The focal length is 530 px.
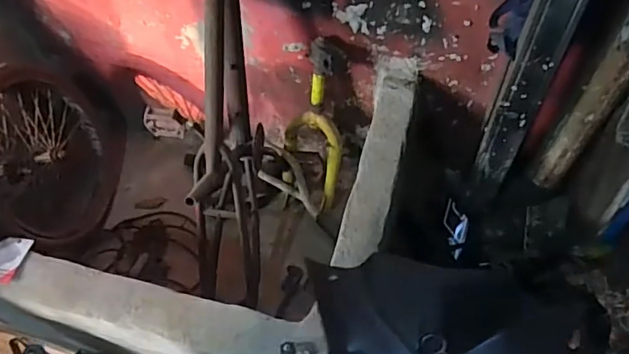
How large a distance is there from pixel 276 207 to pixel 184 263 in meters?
0.295

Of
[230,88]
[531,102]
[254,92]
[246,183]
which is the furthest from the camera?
[254,92]

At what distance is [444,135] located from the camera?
4.410 ft

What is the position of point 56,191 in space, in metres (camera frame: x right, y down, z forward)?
(-0.702, 0.041, 1.446)

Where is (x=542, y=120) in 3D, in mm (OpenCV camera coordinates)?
(530, -132, 1220)

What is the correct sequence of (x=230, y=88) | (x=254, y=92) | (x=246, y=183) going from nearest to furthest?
(x=230, y=88)
(x=246, y=183)
(x=254, y=92)

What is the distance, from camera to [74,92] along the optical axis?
1.637 metres

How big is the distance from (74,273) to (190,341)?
0.858ft

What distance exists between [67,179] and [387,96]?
0.912 meters

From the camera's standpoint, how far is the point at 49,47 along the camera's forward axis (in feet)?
5.033

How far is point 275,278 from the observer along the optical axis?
1442 mm

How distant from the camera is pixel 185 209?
1514mm

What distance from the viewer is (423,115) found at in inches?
51.89

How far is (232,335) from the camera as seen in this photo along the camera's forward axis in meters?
0.883

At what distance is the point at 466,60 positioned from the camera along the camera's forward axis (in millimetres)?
1155

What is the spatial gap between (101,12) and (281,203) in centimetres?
67.9

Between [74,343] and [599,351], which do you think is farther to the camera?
[74,343]

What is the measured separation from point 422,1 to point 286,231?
28.14 inches

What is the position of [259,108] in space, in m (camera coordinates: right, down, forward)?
(-0.152, -0.190, 1.475)

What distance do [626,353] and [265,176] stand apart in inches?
38.23

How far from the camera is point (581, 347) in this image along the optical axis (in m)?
1.051

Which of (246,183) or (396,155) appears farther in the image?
(246,183)

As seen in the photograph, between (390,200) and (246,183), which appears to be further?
(246,183)
